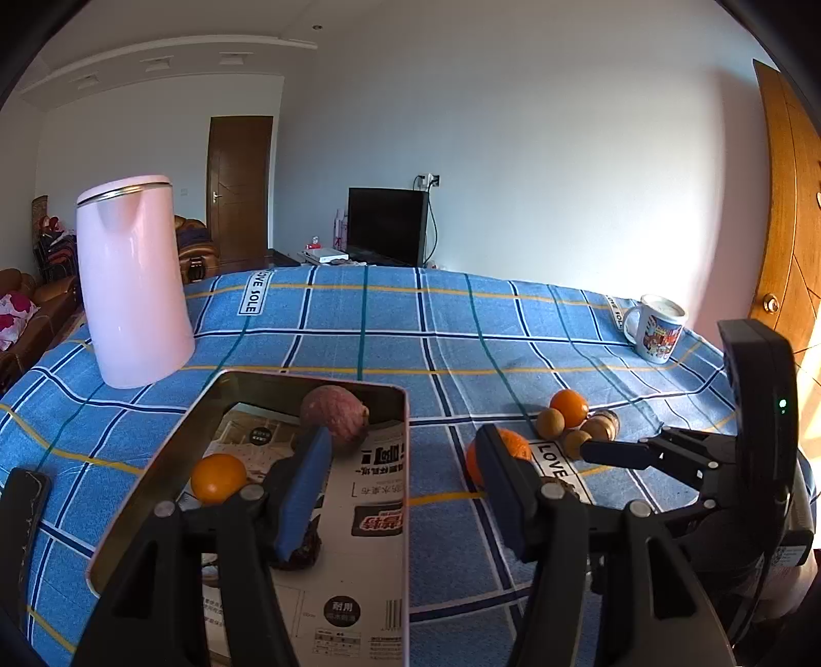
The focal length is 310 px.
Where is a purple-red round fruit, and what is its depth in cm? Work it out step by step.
Location: (334, 416)
Edge pixels: (307, 394), (363, 437)
Apparent span = √((363 - 307)² + (437 - 394)²) = 71 px
Real span ≈ 4.7 cm
Depth = focal length × real span / apparent span = 310 × 4.7 / 71 = 20.5 cm
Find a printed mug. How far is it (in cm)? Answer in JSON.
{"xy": [657, 329], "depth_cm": 39.0}
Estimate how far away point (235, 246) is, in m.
3.709
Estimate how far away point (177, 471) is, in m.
0.157
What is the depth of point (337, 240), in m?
2.384
